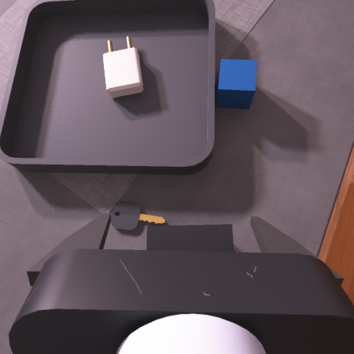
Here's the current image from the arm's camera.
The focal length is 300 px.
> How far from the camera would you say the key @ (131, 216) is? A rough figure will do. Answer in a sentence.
The depth is 247 mm.
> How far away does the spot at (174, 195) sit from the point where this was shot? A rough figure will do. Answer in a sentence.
It's 253 mm away.
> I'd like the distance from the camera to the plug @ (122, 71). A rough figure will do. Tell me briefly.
About 272 mm from the camera.
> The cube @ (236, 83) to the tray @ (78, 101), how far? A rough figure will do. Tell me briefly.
Around 148 mm, point to point.
